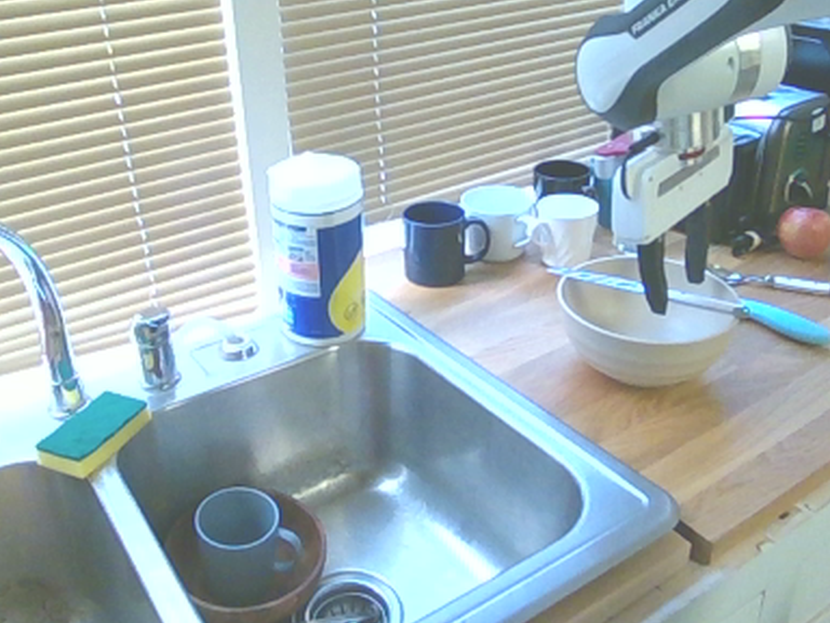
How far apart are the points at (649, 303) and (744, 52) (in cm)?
29.3
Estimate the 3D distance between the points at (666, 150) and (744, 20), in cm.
27.2
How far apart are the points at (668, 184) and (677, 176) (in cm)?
1.8
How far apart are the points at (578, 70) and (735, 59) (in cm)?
12.5
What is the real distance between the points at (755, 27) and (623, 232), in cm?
28.0
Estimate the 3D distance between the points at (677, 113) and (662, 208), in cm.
13.3
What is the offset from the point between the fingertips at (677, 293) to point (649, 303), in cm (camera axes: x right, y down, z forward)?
-4.0, 0.9, -2.8
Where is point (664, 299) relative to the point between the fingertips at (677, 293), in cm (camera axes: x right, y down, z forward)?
-3.0, 0.3, -4.4
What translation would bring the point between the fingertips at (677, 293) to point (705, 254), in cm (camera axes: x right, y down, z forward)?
3.4, -4.1, 1.0
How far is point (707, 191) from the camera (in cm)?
89.6
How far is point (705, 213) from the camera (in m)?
0.916
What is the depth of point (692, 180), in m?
0.869
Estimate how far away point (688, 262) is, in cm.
94.4
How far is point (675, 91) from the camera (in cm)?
70.2
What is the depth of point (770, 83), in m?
0.723
